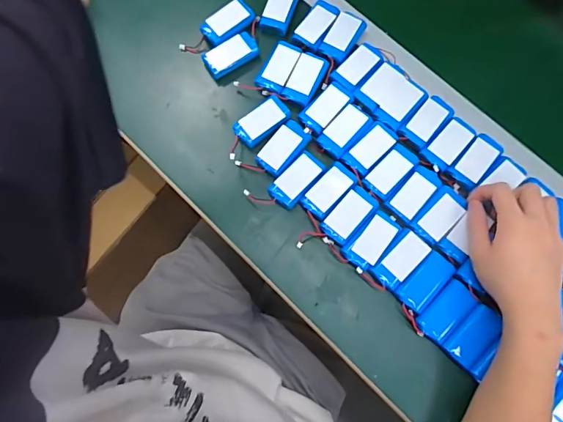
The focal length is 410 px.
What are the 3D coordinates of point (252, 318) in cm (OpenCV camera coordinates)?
(-4.5, 16.6, 63.5)

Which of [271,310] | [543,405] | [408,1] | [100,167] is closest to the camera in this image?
[100,167]

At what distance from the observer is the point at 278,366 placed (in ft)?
1.96

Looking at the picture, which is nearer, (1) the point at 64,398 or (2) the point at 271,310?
(1) the point at 64,398

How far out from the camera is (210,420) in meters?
0.32

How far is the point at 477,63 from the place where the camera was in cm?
83.8

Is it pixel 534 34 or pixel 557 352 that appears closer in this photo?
pixel 557 352

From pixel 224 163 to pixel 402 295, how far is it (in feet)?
0.85

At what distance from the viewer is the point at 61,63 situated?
20.3cm

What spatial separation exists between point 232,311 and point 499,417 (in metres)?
0.37

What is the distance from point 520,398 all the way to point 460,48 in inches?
27.41

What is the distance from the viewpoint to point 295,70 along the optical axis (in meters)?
0.51

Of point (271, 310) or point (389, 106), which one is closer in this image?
point (389, 106)

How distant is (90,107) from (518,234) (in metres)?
0.40

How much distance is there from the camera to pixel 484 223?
0.44 metres

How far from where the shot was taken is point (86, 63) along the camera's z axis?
8.94 inches

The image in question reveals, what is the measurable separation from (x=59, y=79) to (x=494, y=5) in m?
0.82

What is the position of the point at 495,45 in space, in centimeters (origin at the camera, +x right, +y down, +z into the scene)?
(42.0, -32.5, 80.5)

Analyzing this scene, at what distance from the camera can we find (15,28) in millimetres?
181

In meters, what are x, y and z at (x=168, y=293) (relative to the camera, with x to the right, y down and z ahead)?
(-0.166, 0.122, 0.607)

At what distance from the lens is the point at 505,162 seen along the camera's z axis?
0.48 m

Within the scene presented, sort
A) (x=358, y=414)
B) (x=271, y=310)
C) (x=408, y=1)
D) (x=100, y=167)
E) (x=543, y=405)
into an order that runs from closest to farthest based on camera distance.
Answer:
(x=100, y=167) → (x=543, y=405) → (x=271, y=310) → (x=408, y=1) → (x=358, y=414)

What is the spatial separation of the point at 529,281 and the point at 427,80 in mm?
272
